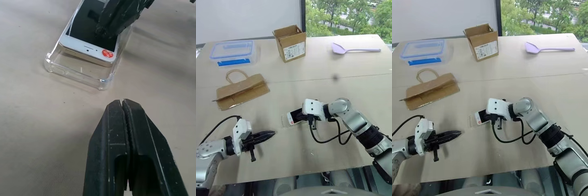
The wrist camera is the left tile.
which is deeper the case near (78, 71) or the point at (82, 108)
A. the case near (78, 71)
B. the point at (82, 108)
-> A
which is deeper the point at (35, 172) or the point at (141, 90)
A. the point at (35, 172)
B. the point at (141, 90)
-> B
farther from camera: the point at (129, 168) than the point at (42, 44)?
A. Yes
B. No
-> B
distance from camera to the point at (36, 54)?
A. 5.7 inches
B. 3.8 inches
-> A
